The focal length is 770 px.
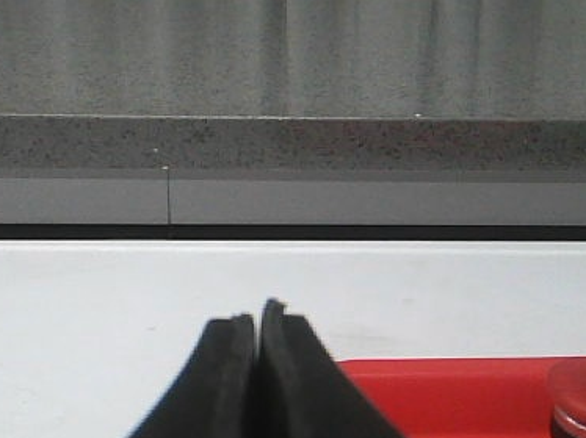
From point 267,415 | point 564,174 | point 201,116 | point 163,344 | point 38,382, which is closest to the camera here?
point 267,415

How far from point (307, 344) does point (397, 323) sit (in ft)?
1.257

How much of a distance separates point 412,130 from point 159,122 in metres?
0.177

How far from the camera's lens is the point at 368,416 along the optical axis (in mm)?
86

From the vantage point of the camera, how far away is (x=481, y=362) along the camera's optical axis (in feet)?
1.291

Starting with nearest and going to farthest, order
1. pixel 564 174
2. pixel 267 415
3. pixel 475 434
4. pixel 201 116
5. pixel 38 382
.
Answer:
pixel 267 415, pixel 475 434, pixel 38 382, pixel 201 116, pixel 564 174

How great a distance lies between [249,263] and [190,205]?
0.216 ft

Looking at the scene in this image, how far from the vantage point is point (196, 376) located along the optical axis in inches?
3.85

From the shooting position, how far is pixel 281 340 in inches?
4.25

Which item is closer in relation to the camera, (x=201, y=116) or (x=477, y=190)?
(x=201, y=116)

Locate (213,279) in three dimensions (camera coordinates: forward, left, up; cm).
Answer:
(52.2, 5.4, -4.1)

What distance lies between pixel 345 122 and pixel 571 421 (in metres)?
0.283

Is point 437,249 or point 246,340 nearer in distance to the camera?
point 246,340

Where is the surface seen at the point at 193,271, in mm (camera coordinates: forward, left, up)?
(529, 69, -36)

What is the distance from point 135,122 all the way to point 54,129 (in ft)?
0.186

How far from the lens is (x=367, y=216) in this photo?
579 millimetres

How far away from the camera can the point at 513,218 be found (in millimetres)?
587

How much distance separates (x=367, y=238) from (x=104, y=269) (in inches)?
7.77

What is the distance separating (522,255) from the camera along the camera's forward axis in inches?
22.32

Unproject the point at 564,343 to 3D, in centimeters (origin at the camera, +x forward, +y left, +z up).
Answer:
(46.9, -16.0, -7.3)

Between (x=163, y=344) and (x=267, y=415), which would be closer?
(x=267, y=415)

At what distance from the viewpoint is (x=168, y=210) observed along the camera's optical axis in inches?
22.33

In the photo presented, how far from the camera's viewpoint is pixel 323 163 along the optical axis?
1.791 feet
